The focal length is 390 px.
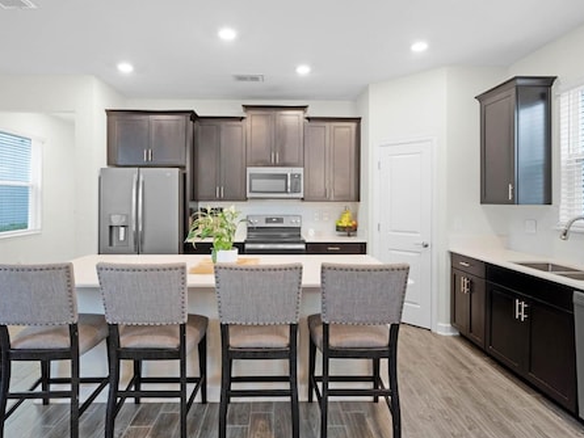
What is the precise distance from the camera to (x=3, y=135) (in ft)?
17.5

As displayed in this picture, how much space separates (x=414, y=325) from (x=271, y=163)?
105 inches

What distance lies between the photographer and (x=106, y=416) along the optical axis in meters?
2.25

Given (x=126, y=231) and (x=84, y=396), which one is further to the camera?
(x=126, y=231)

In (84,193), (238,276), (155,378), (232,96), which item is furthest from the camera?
(232,96)

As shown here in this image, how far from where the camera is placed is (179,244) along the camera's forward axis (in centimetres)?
464

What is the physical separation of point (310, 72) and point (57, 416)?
3855 mm

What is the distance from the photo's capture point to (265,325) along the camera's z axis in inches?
95.5

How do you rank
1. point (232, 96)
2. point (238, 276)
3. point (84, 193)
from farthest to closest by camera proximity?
point (232, 96), point (84, 193), point (238, 276)

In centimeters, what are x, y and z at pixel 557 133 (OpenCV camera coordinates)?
(240, -79, 356)

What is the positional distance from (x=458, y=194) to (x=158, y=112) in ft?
12.2

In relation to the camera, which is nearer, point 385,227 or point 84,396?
point 84,396

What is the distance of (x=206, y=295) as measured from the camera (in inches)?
110

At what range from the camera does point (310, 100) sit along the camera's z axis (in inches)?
217

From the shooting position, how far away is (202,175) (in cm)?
520

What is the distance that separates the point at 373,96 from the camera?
15.6 ft

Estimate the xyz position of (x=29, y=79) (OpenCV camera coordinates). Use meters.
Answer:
(-3.07, -1.64, 4.40)

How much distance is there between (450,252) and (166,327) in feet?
10.2

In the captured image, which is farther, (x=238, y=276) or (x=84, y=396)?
(x=84, y=396)

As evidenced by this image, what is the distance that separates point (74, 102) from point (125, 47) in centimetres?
131

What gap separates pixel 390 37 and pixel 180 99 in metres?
3.19

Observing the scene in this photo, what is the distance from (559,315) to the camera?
2699mm

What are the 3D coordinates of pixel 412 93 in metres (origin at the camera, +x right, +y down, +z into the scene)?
(1.40, -1.46, 4.48)
